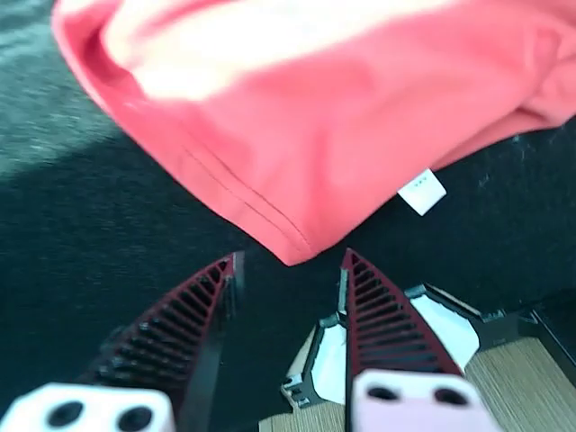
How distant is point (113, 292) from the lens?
22.0 cm

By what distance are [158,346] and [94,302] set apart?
0.152 meters

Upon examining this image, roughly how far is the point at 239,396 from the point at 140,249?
13.0 centimetres

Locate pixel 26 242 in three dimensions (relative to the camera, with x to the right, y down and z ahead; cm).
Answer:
(-12.3, 1.6, 20.1)

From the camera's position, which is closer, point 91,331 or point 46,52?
point 46,52

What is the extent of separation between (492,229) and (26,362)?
0.276m

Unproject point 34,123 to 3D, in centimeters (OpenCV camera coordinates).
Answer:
(-10.2, -3.6, 17.1)

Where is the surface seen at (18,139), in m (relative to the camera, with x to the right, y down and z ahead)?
(-0.110, -0.030, 0.174)

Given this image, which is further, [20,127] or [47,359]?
[47,359]

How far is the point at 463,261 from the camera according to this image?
0.747ft

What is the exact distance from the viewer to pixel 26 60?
6.28 inches

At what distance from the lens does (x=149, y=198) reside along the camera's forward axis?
0.632 ft

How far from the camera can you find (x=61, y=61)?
0.161m

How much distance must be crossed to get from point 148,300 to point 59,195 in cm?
7.2

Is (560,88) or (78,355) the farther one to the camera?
(78,355)

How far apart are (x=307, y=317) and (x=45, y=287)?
14.3 centimetres

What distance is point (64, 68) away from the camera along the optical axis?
0.532ft

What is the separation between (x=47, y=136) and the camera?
0.571ft

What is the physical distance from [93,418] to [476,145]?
184 mm

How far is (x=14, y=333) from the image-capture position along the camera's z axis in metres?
0.231

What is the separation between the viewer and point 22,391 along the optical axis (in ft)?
0.839
